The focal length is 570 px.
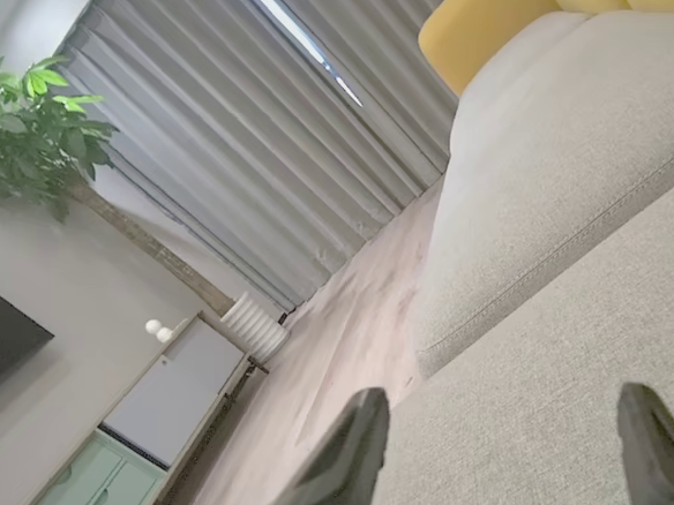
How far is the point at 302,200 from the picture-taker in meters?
4.097

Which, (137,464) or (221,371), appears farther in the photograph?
(221,371)

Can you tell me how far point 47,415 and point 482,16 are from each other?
2.570 m

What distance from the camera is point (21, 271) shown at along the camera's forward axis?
3.230 metres

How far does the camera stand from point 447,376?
42.7 cm

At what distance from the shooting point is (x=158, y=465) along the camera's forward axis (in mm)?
2486

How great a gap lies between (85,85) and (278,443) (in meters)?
2.907

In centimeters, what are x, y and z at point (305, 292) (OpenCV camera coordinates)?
(-22.0, 29.3, 432.9)

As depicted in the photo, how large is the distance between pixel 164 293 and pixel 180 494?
1.314 metres

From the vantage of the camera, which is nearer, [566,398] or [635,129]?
[566,398]

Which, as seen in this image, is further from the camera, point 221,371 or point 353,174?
point 353,174

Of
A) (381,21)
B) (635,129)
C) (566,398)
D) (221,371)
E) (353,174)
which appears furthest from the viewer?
(353,174)

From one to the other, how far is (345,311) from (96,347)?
123.8cm

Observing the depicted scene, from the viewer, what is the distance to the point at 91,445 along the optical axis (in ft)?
7.795

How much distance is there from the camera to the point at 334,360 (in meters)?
2.418

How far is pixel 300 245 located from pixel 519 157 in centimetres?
344.2

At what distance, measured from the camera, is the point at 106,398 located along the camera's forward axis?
9.839 feet

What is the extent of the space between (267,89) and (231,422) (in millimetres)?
2030

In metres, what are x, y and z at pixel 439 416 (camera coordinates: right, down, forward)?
(0.065, 0.109, 0.370)

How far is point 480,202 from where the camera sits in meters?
0.793

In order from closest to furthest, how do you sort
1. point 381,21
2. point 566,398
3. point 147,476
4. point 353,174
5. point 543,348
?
1. point 566,398
2. point 543,348
3. point 147,476
4. point 381,21
5. point 353,174

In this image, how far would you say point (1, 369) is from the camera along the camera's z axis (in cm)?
269.7

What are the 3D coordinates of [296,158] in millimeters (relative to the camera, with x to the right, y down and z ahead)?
(-234, -584, 4007)
